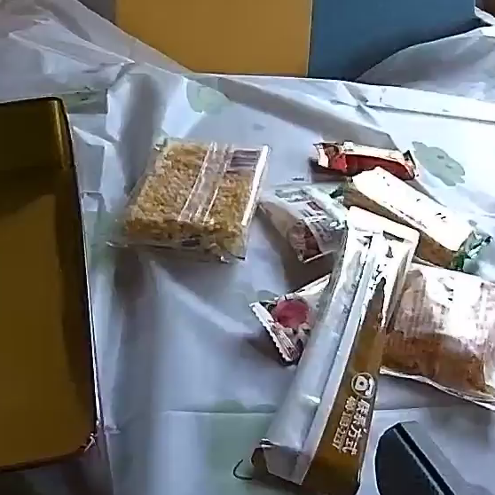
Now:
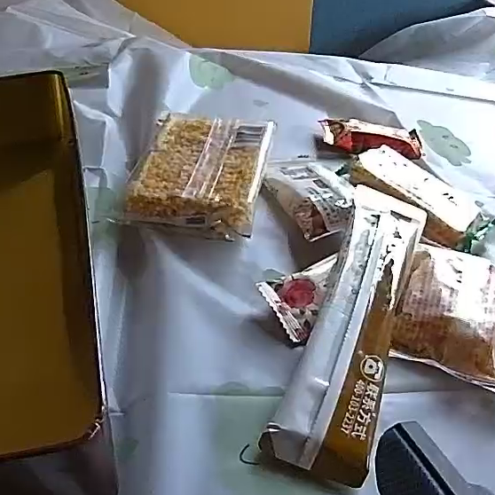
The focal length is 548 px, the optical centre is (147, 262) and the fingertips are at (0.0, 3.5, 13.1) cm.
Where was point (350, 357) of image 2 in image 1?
[341, 374]
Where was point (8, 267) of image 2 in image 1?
[8, 289]
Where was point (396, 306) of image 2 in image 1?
[388, 324]
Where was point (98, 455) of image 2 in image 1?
[94, 469]
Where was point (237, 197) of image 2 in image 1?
[232, 220]
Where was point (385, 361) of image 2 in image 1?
[376, 378]
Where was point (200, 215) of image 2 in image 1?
[195, 237]
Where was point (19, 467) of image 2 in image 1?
[15, 479]
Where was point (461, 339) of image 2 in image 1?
[453, 355]
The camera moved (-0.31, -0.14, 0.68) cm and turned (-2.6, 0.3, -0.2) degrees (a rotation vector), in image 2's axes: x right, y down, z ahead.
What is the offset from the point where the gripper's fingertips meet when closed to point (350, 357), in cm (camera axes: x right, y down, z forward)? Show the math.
Match in image 1: (341, 374)
Lens distortion: large, but it mostly cancels out here
Without the rotation = (341, 374) rotated by (2.6, -0.3, 0.2) degrees = (336, 349)
Disparity in x = 336 - 350 = -14 px
Pixels from centre = 336 - 147 = 189 px
Depth = (focal length × move right - pixels from centre × move ahead) / disparity = (548 × (-0.31) - 189 × 0.68) / (-14) = (-169.88 - 128.52) / (-14) = -298.4 / (-14) = 21.3 cm
Right of the camera ≈ 8.4 cm
Down from the camera ≈ 3.9 cm
Offset = (right, down, depth) - fingertips = (8.4, 3.9, 21.3) - (0.0, 3.5, 13.1) = (8.4, 0.4, 8.2) cm
If I closed now, would that point be between the fingertips? no
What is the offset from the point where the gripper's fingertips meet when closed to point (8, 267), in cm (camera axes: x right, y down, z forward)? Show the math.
Match in image 1: (8, 289)
Lens distortion: small
Without the rotation = (8, 289) rotated by (2.6, -0.3, 0.2) degrees = (5, 264)
Disparity in x = 5 - 8 = -3 px, too small to triangulate
Estimated depth ≈ 28.2 cm
Right of the camera ≈ -7.3 cm
Down from the camera ≈ 0.3 cm
Offset = (right, down, depth) - fingertips = (-7.3, 0.3, 28.2) - (0.0, 3.5, 13.1) = (-7.3, -3.2, 15.1) cm
If I closed now, would that point be between the fingertips? no
